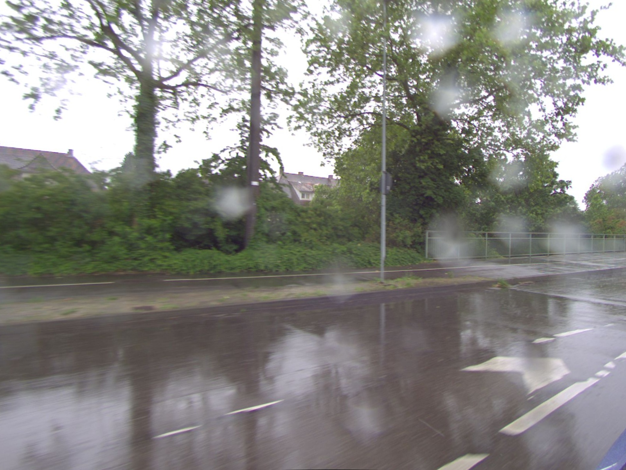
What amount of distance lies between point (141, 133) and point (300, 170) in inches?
2420

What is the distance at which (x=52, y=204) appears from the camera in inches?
430

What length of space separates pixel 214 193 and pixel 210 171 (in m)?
4.01

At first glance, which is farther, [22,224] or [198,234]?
[198,234]

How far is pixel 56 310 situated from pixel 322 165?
15.1 m

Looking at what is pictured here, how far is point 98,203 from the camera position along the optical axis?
1179cm

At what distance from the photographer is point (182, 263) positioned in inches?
467

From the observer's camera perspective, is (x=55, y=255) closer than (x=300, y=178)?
Yes

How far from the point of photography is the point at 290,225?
14.7 m

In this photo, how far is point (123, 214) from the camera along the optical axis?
1205 cm

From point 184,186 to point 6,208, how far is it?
463 cm

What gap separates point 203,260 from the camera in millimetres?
12138

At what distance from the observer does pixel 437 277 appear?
11.7 metres

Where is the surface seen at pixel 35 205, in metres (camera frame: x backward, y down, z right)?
(-10.59, -0.76, -7.29)

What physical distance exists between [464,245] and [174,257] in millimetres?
14034

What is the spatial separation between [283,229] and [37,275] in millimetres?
7416

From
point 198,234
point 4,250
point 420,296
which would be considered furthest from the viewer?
point 198,234

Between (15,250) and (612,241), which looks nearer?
(15,250)

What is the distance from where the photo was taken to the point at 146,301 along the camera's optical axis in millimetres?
7658

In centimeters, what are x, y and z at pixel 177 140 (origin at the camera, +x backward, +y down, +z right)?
(-1664, -384, -569)

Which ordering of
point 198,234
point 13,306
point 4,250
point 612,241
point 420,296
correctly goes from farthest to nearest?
point 612,241 → point 198,234 → point 4,250 → point 420,296 → point 13,306

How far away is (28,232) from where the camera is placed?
1089 cm

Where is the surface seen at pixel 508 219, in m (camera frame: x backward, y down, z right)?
(-36.00, -1.44, 18.64)
